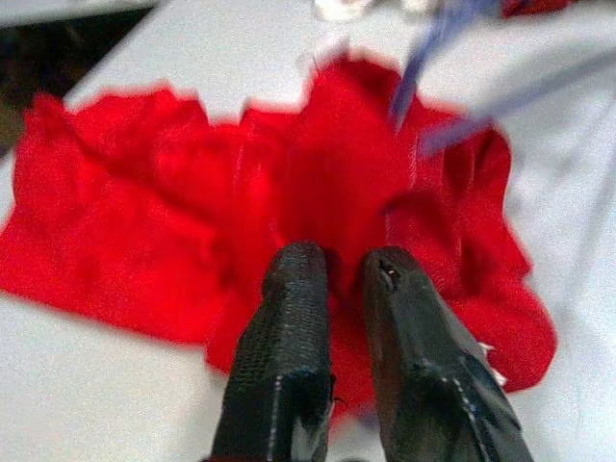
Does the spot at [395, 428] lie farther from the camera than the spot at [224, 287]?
no
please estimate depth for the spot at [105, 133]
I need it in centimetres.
approx. 36.0 cm
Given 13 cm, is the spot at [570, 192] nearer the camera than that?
no
